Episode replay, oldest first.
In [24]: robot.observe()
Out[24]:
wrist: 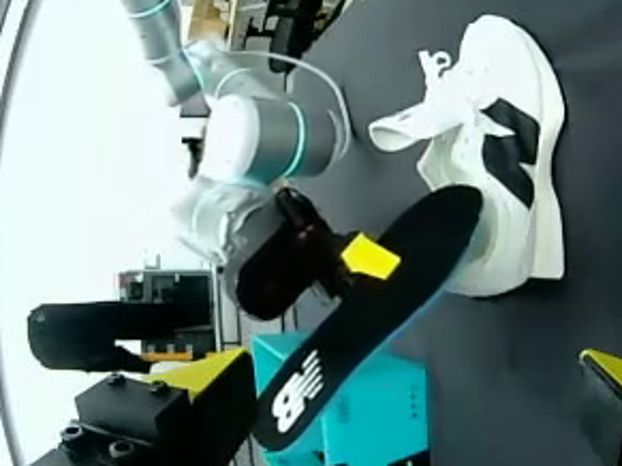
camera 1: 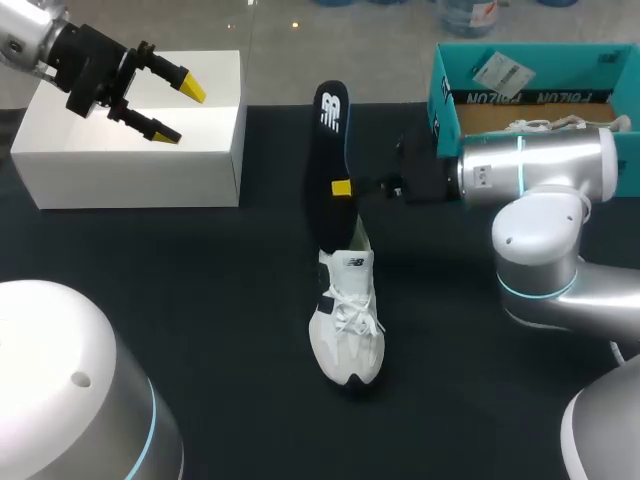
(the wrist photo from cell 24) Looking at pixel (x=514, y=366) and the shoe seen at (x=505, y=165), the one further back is pixel (x=514, y=366).
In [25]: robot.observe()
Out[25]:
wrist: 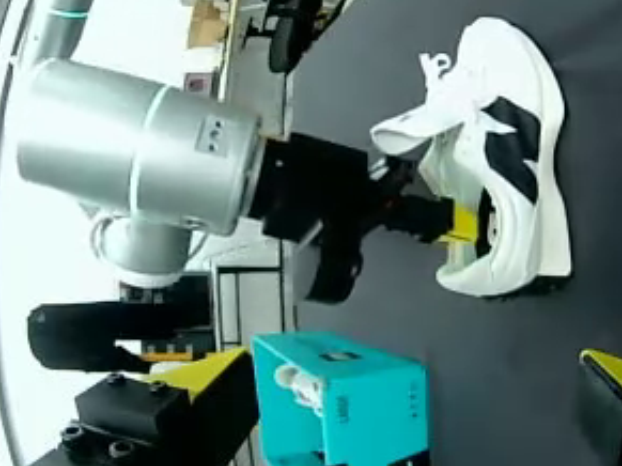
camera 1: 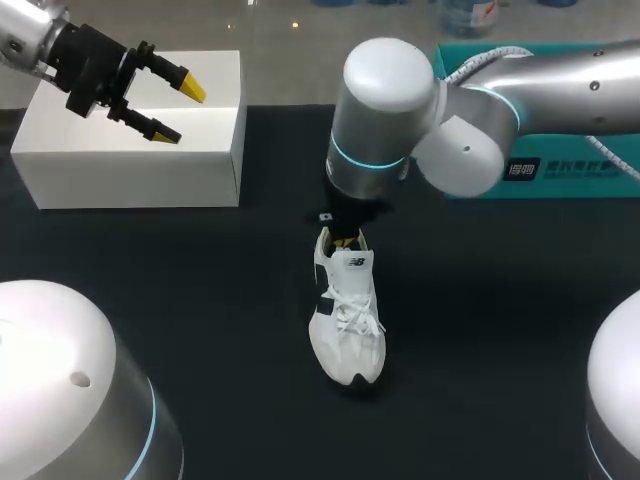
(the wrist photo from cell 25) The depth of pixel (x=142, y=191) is 1 ft.
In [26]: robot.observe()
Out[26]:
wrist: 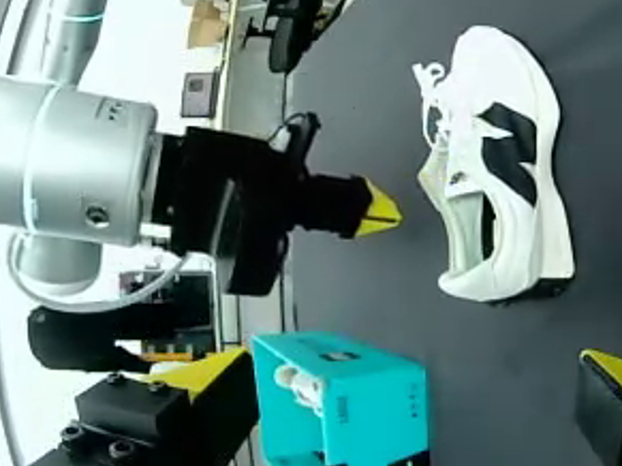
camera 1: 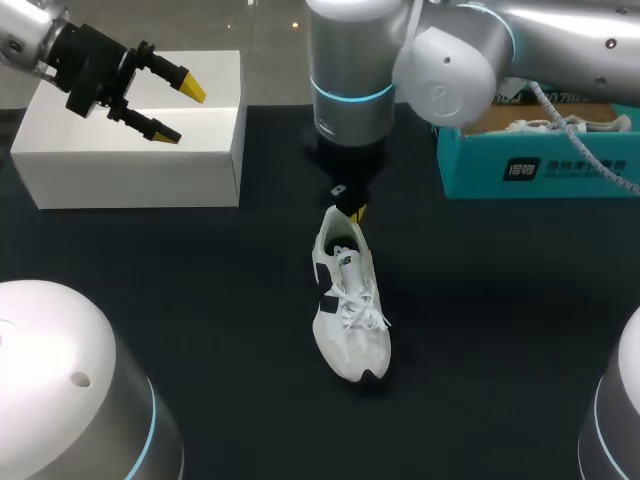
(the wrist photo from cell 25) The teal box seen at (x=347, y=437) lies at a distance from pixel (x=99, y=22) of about 12 ft.
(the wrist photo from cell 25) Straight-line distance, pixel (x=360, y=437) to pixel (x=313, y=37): 8 ft.
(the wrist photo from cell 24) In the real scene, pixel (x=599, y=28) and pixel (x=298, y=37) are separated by 8 ft, point to point.
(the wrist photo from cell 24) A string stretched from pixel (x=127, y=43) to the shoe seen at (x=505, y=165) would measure 12 ft.
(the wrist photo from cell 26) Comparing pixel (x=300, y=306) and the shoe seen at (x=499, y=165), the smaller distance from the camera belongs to the shoe seen at (x=499, y=165).
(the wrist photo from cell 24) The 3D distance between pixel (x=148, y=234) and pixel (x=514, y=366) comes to 10 ft.
